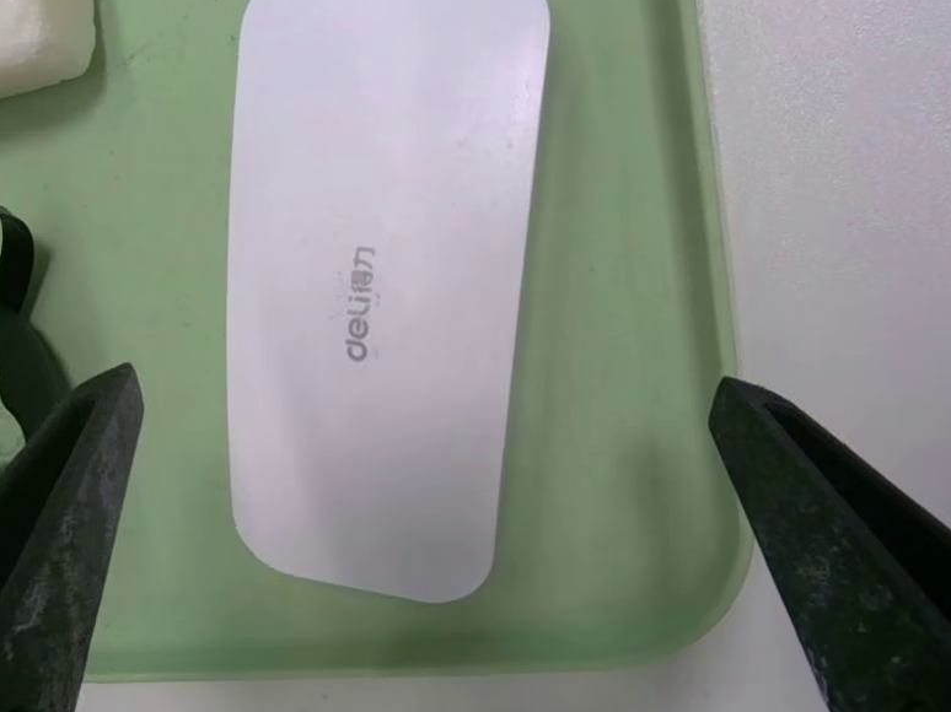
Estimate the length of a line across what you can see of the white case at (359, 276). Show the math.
True size ≈ 6.0 cm
Edges: (227, 262), (520, 294)
Size in the image = √((520 − 227)² + (294 − 262)²) = 295 px
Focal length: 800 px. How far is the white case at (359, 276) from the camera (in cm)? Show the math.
Distance from the camera = focal length × true size / size in the image = 800 × 6.0 / 295 = 16.3 cm
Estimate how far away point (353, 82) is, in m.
0.15
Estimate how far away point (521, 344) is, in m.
0.18
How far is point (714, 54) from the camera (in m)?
0.16
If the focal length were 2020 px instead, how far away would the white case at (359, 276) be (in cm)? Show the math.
Distance from the camera = focal length × true size / size in the image = 2020 × 6.0 / 295 = 41.1 cm
